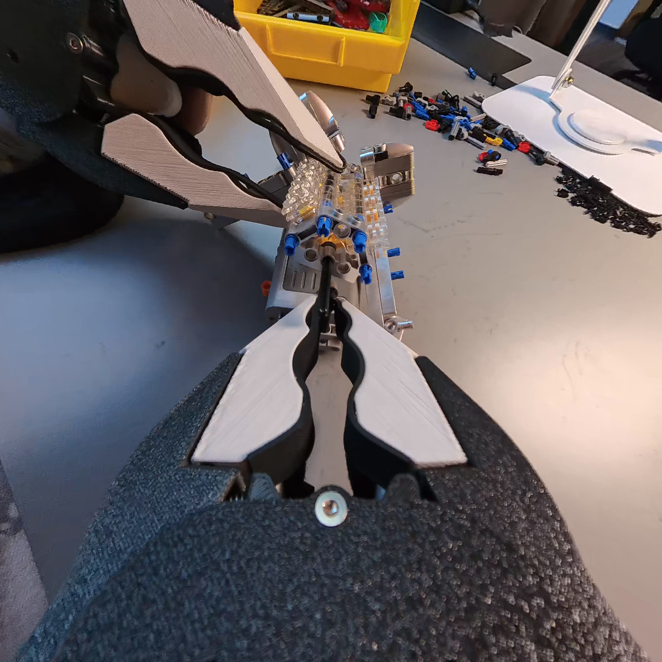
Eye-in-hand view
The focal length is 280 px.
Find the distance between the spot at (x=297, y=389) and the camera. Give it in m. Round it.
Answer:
approximately 0.08 m
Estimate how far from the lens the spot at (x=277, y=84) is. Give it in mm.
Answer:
approximately 121 mm
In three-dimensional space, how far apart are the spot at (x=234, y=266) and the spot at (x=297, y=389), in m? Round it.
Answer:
approximately 0.15 m
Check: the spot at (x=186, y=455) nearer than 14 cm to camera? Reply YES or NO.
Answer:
YES
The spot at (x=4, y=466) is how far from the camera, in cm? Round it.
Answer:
approximately 14 cm
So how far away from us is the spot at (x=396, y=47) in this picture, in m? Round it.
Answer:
approximately 0.28 m
